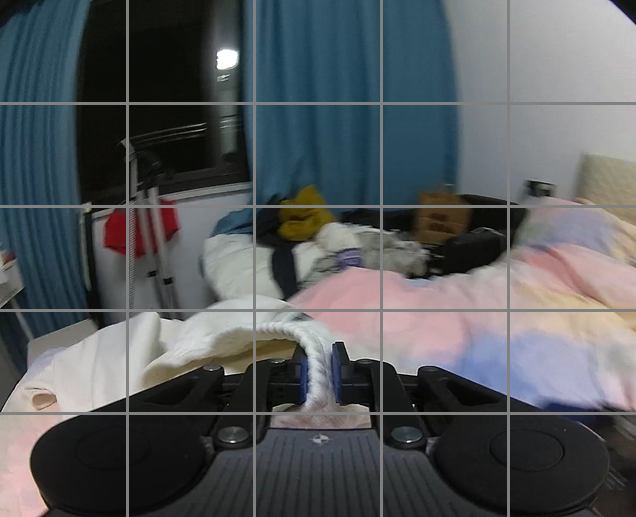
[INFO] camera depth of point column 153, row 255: 1.35 metres
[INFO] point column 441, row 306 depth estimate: 0.59 metres
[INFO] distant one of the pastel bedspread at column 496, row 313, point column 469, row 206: point column 469, row 206
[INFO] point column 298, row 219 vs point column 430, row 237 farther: point column 430, row 237
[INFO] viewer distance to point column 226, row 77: 1.44 metres
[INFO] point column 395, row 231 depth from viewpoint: 1.80 metres
